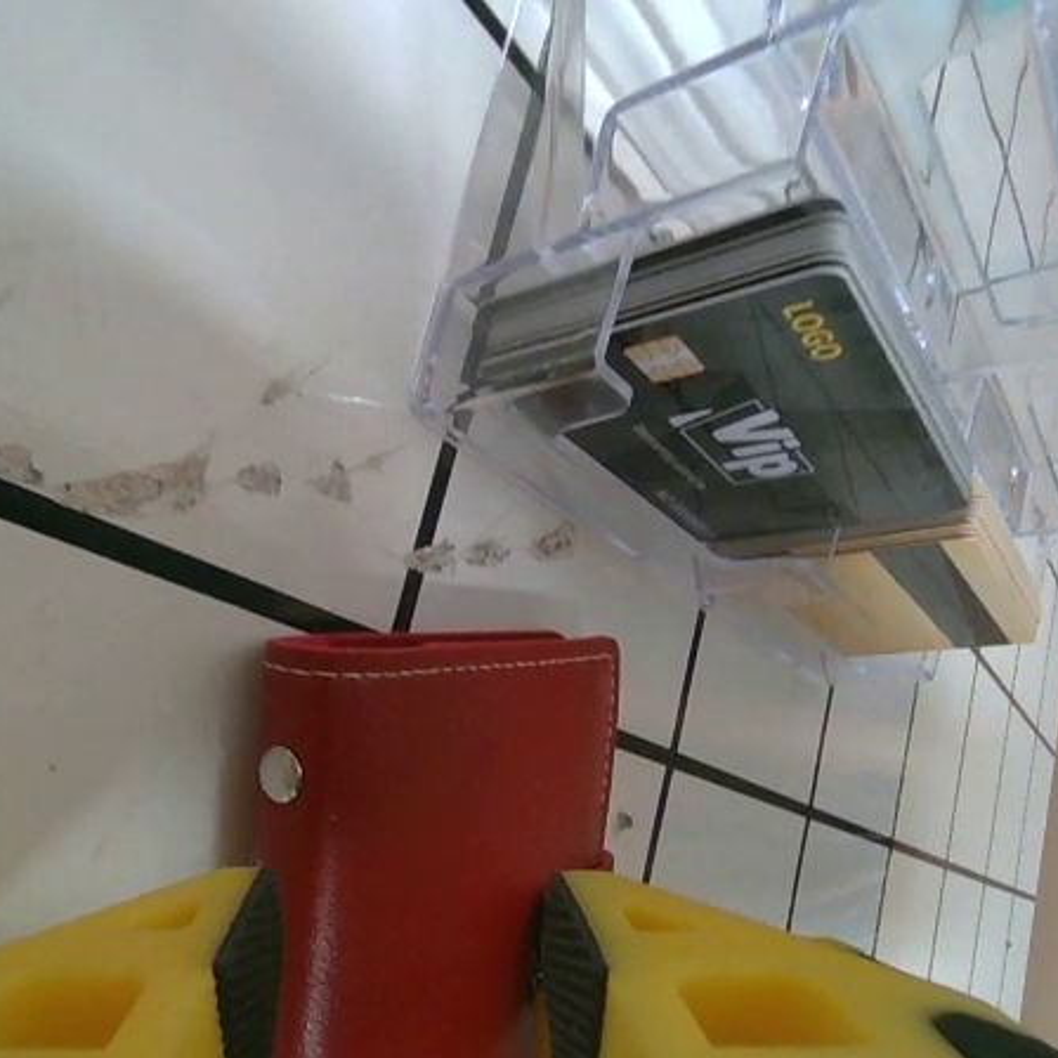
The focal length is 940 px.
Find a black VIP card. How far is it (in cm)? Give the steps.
Location: (773, 423)
Endpoints: (614, 476), (903, 380)
Size in pixels = sqrt((903 - 614)^2 + (476 - 380)^2) = 305 px
True size: about 5.2 cm
Depth = focal length * true size / size in pixels = 940 * 5.2 / 305 = 16.0 cm
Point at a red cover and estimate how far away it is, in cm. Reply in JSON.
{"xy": [454, 754], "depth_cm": 13.2}
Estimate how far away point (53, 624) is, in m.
0.102
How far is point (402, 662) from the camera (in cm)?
12.4
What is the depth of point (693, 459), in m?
0.167
